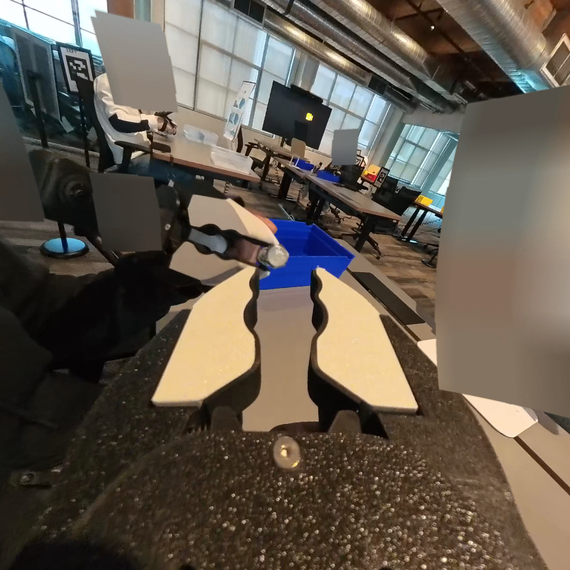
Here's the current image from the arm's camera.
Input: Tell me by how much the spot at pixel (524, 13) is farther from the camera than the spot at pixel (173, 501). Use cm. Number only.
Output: 244.1
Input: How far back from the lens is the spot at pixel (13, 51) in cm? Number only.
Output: 299.6
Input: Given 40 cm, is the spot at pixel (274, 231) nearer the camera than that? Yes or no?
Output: yes
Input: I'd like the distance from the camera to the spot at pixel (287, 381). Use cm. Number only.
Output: 39.0
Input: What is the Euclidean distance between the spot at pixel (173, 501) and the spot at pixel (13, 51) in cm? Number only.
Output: 538.3
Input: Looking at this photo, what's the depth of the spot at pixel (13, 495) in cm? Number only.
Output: 19.4
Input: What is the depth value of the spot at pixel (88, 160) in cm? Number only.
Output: 248.0
